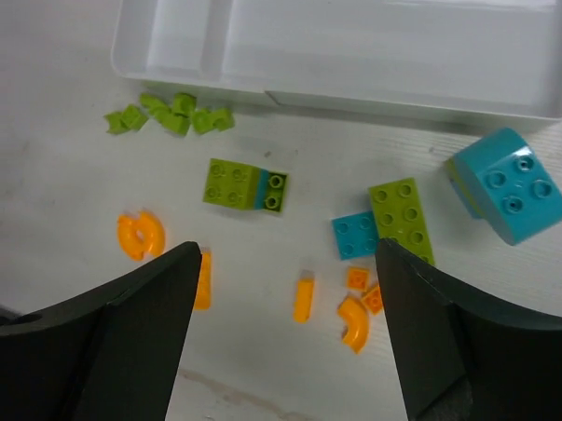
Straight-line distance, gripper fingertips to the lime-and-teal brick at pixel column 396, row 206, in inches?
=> 4.7 in
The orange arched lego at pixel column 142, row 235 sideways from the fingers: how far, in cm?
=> left: 13.6 cm
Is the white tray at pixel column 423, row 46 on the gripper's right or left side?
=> right
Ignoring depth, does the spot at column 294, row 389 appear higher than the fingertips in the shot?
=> no
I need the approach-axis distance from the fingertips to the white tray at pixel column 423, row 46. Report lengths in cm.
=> 18.6 cm
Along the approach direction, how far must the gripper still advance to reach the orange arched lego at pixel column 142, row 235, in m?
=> 0.107 m
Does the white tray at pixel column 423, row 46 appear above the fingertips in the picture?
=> yes
